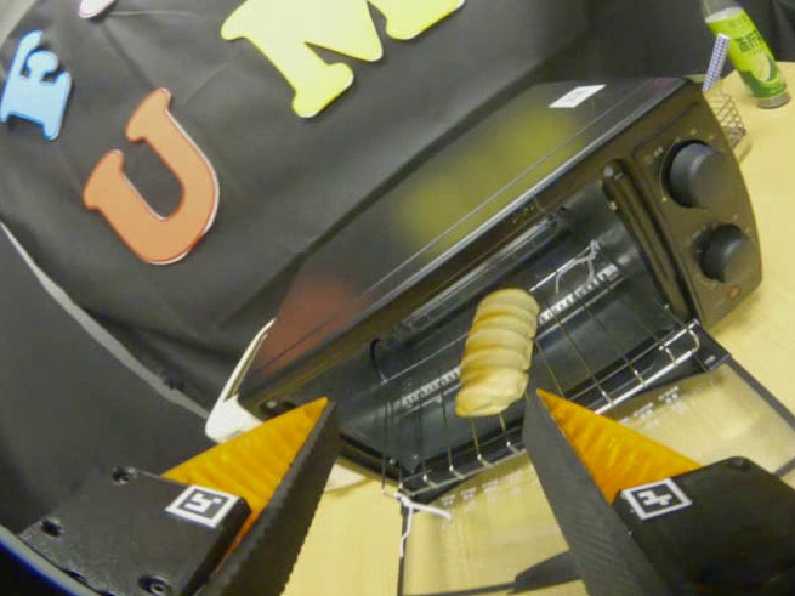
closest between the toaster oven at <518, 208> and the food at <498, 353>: the toaster oven
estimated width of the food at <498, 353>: 4 cm
